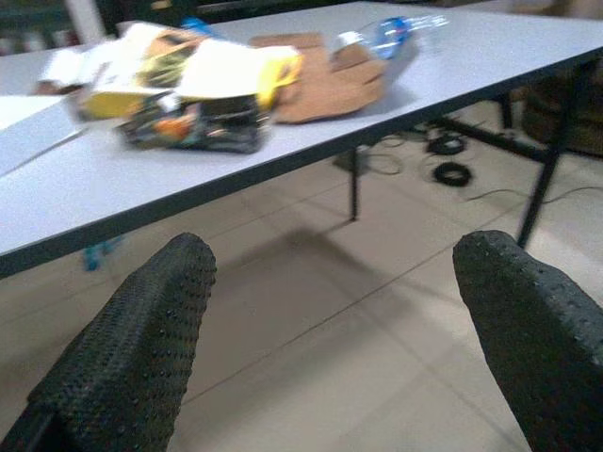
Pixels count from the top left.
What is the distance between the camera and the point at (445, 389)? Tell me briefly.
Roughly 34.3 in from the viewpoint.
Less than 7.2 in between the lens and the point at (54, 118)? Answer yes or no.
no
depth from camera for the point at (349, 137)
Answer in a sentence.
The point at (349, 137) sits about 13.4 in away.
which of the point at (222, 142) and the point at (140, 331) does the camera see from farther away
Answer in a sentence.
The point at (222, 142) is further.
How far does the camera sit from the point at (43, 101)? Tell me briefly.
13.5 in from the camera.
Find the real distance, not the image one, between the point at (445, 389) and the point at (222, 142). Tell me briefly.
approx 32.2 in
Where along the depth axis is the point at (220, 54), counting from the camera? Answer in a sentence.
The point at (220, 54) sits about 15.3 in away.
